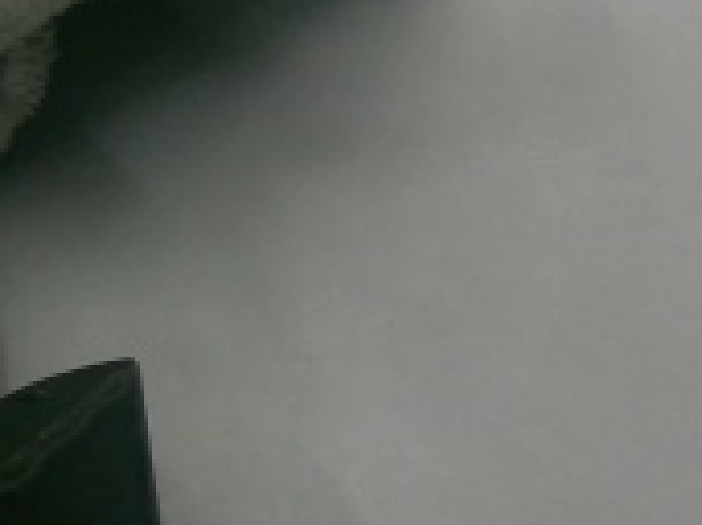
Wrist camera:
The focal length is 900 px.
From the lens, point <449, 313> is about 0.109 m away.
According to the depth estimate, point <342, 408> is 0.105 m from the camera.
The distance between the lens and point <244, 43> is 0.138 m.
